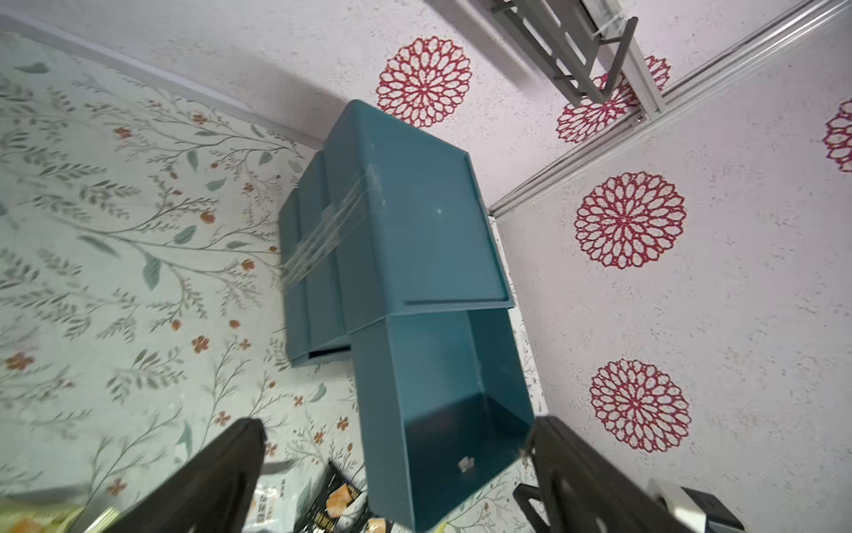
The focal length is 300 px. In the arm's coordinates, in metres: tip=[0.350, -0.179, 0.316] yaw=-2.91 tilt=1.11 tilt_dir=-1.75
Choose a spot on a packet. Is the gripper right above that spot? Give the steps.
Packet: pixel (338, 493)
Where the gripper would land: (219, 435)
Gap right in the picture ≈ 0.141 m
Gap up in the picture ≈ -0.057 m
Picture right, in the arm's axes = (cos(yaw), sin(yaw)) = (cos(-2.91), sin(-2.91)) = (-0.973, -0.230)
Picture up, in the arm's axes = (-sin(yaw), cos(yaw)) = (0.230, -0.973)
Move = gap right · picture right + gap up · picture up = 0.141 · (-0.973, -0.230) + (-0.057) · (0.230, -0.973) = (-0.150, 0.023) m
Goal = tip + move = (0.350, -0.179) + (-0.150, 0.023) = (0.200, -0.156) m
Distance to move = √((-0.150)² + 0.023²) = 0.152 m
Lined up (within 0.02 m)? 0.152 ≥ 0.02, so no
